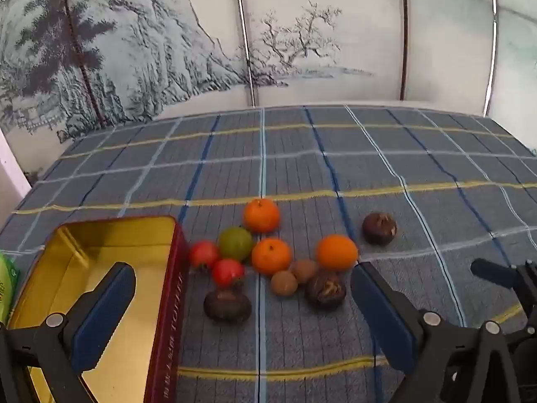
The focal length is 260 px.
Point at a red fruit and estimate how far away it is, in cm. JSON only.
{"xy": [227, 271], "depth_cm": 22.8}
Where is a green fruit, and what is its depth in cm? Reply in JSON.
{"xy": [236, 243], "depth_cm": 24.9}
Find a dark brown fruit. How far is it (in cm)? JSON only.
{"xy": [380, 227], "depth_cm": 24.5}
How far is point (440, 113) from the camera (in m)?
0.52
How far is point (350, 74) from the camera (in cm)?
67.2
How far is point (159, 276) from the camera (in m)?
0.26
